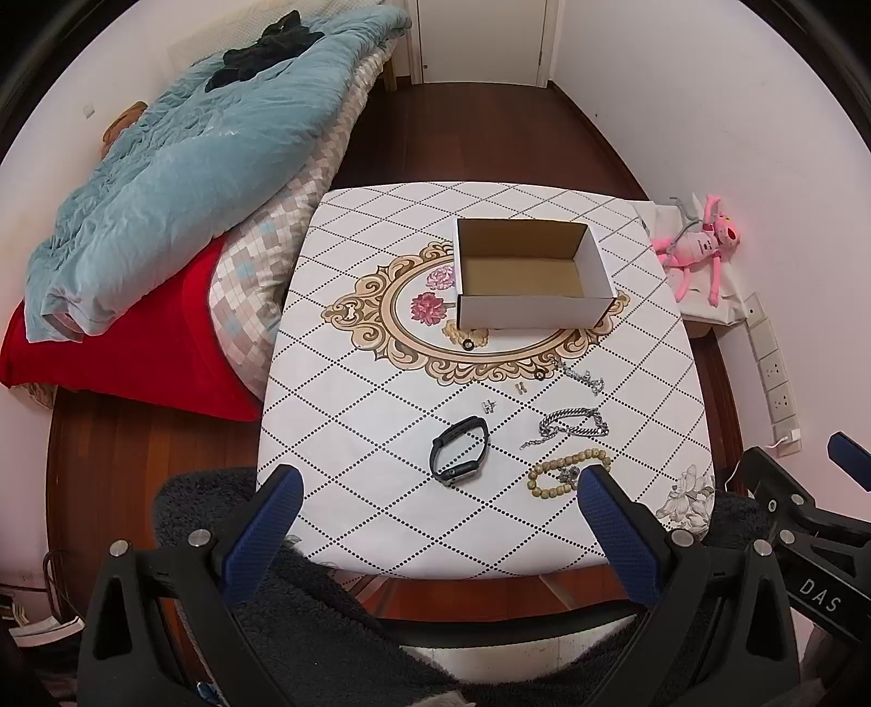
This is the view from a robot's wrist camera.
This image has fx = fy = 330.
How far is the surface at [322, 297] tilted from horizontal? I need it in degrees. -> 0°
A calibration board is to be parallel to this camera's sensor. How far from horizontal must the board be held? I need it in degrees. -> 25°
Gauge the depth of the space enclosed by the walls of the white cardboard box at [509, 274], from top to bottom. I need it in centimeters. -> 6.6 cm
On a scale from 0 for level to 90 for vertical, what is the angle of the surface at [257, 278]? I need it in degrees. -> 51°
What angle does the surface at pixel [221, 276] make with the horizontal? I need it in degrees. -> 25°
